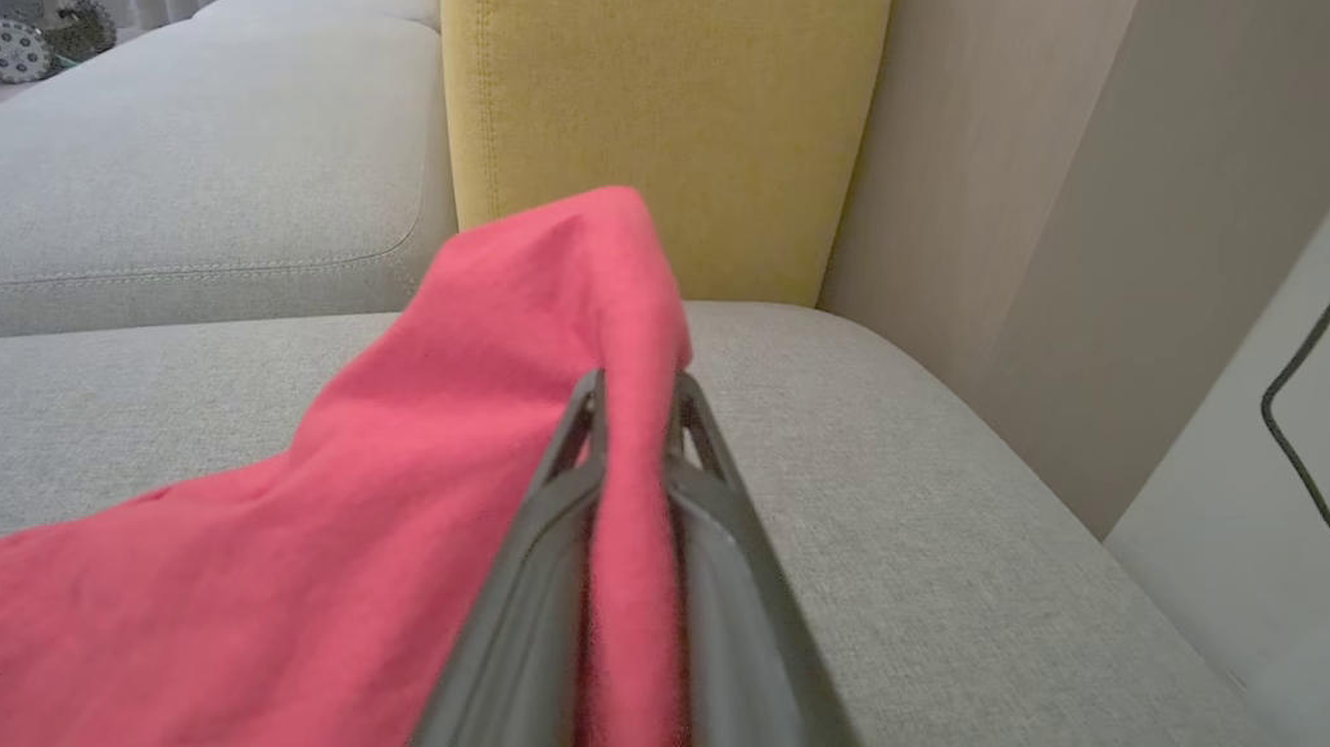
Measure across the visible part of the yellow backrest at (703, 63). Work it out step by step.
Physical size ~ 30.1 cm
Opposite edges: (444, 63), (877, 63)
Apparent size = 877 - 444 = 433 px
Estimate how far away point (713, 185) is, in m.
0.47
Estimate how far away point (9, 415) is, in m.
0.27
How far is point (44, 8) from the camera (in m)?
2.14
